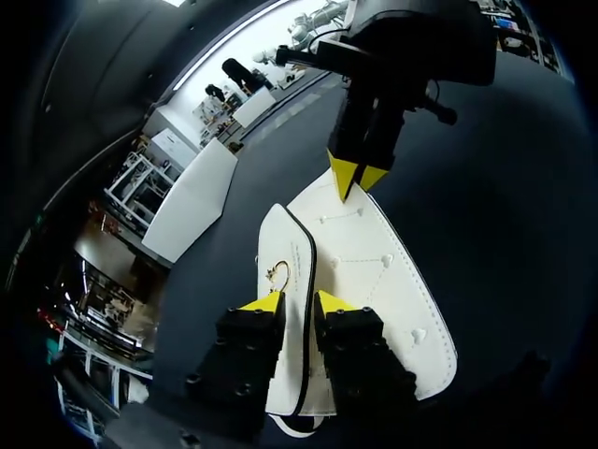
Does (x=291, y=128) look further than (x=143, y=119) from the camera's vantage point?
No

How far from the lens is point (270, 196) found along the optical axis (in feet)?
1.280

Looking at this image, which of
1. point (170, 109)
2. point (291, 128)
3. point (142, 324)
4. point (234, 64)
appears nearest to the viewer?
point (291, 128)

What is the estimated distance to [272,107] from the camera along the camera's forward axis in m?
1.217

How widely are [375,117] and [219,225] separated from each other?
0.455 m

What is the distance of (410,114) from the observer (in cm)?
26.4

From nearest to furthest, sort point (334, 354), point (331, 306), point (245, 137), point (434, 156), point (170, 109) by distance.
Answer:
point (334, 354) < point (331, 306) < point (434, 156) < point (245, 137) < point (170, 109)

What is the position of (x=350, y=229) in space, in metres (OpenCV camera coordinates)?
(0.040, 0.005, 0.147)

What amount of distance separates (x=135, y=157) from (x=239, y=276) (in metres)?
4.660

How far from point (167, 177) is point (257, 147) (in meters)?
3.722

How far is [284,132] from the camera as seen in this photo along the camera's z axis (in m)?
0.618

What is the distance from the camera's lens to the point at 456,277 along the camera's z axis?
0.387 ft

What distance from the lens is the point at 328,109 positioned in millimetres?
501

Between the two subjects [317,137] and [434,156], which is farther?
[317,137]

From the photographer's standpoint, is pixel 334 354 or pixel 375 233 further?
pixel 375 233

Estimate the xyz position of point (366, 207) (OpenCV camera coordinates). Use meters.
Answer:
(0.051, -0.012, 0.141)

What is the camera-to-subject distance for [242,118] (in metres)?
1.339

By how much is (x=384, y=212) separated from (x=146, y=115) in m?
5.683

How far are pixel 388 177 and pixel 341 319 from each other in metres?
0.201

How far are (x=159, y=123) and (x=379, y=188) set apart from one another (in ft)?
18.043

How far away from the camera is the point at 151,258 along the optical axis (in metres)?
2.563

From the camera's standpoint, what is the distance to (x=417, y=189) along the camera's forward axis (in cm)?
18.9

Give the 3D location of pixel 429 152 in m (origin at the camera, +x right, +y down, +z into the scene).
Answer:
(0.168, -0.091, 0.202)
